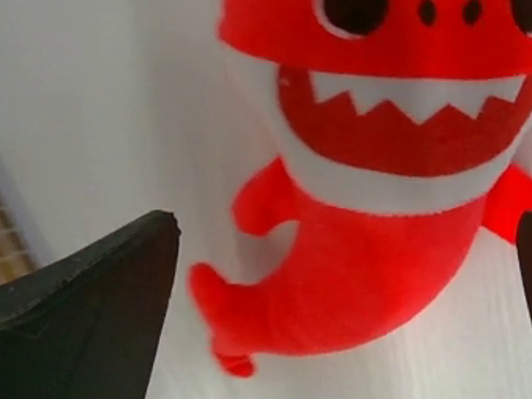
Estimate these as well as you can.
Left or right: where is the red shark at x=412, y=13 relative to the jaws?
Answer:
right
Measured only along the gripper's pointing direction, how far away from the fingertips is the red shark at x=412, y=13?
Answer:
6.3 centimeters
